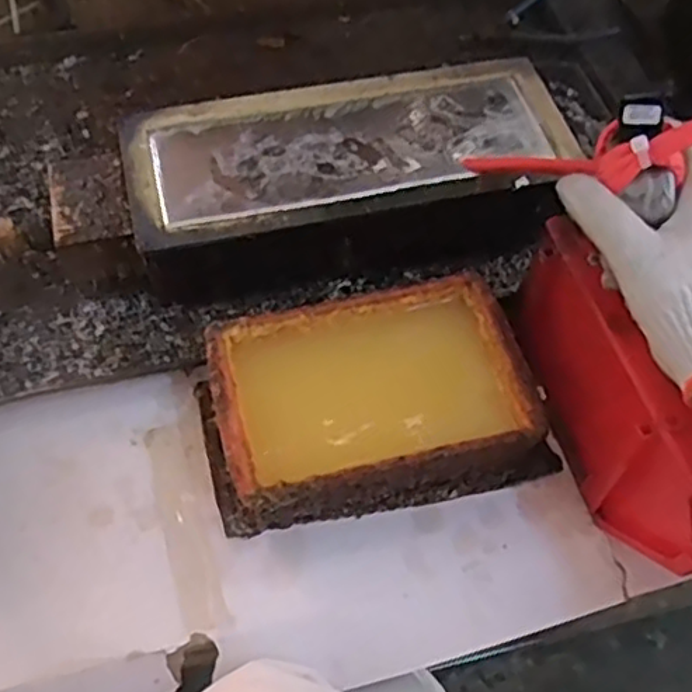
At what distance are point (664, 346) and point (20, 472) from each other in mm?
417

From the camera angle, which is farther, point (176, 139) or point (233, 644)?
point (176, 139)

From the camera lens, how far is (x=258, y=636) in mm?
489

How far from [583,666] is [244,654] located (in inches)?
36.60

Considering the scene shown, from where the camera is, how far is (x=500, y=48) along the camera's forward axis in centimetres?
79.1

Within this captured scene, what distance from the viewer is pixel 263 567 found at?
509mm

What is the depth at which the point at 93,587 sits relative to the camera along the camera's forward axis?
0.503 m

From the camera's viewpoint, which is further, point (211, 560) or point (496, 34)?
point (496, 34)

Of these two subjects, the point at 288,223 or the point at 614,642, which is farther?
the point at 614,642

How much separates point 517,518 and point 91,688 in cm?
28.8

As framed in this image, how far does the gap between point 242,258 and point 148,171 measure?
0.096 metres

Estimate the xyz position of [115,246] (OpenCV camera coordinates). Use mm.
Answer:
(-166, -72, 573)

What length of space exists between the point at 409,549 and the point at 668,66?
626mm

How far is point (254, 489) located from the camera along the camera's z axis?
0.470 metres

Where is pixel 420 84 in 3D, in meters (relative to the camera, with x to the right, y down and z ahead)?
(0.061, -0.213, 0.646)

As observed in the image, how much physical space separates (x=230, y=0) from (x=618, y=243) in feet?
1.902

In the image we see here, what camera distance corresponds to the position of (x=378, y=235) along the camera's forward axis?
59.1cm

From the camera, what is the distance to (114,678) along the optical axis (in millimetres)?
479

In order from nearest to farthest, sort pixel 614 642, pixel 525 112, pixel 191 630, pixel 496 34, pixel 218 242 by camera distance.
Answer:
pixel 191 630 < pixel 218 242 < pixel 525 112 < pixel 496 34 < pixel 614 642

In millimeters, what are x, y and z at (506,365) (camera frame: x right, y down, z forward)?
(106, 13, 523)

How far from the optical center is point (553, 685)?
1236 mm

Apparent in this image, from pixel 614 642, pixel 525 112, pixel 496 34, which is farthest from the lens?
pixel 614 642

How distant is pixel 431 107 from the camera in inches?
24.92
